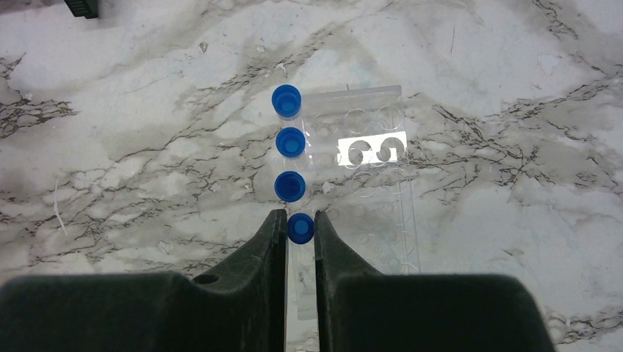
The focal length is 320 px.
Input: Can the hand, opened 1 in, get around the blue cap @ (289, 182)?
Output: yes
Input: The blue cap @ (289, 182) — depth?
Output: From the viewpoint of this photo, the blue cap @ (289, 182) is 5.3 in away.
